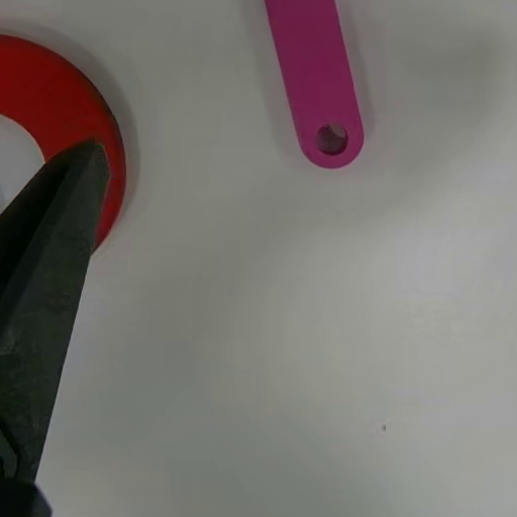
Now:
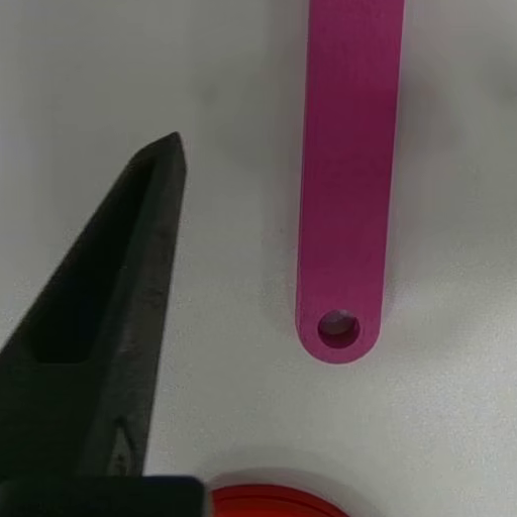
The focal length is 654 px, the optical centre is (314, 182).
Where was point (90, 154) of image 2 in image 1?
out of view
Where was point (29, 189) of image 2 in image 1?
out of view
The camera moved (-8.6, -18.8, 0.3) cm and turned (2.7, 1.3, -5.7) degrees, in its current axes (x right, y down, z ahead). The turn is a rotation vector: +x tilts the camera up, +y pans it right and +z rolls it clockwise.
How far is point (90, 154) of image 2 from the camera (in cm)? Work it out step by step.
Same point in image 1: out of view, so can't triangulate
Estimated depth ≈ 13.9 cm
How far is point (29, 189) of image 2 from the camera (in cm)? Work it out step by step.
Same point in image 1: out of view, so can't triangulate
Estimated depth ≈ 14.0 cm
